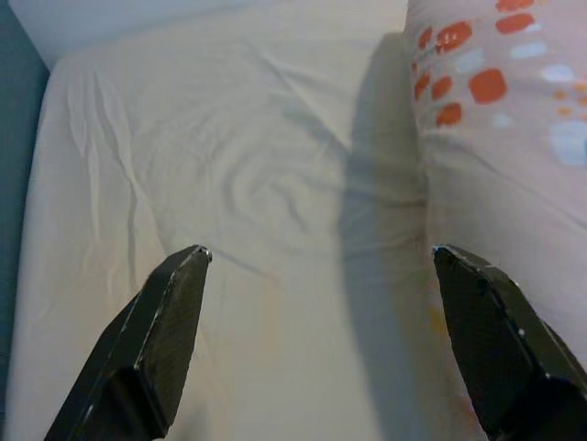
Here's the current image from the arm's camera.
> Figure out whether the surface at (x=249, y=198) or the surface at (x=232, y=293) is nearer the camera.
The surface at (x=232, y=293)
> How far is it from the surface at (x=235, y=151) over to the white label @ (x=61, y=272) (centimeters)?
I can't find the white label in this picture.
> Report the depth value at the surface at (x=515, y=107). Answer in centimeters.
28.8 cm
